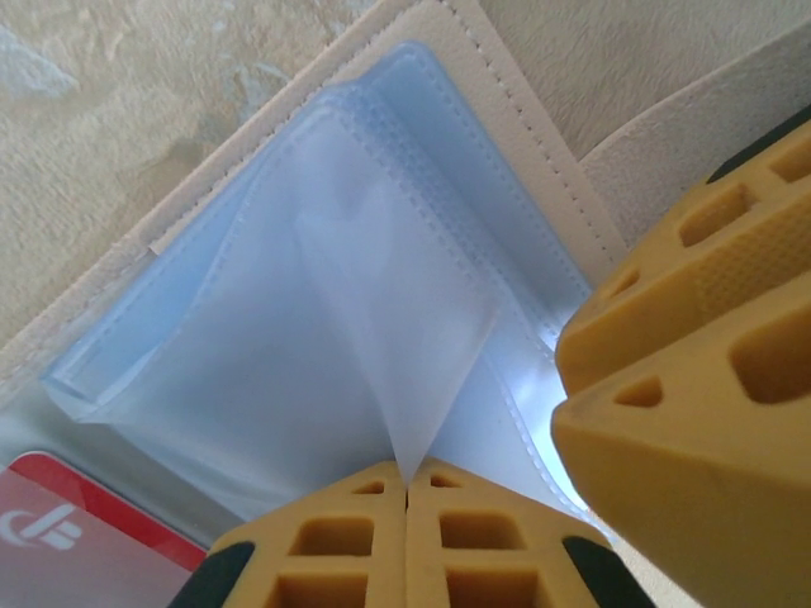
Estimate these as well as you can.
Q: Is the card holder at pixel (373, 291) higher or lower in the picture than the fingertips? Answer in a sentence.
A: The card holder at pixel (373, 291) is higher in the picture.
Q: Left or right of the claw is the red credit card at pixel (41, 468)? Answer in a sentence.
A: From the hand's current position, the red credit card at pixel (41, 468) is to the left.
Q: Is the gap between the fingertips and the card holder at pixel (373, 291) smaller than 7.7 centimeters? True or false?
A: true
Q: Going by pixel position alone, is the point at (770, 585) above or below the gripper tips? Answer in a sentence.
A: In the picture, the point at (770, 585) is below the gripper tips.
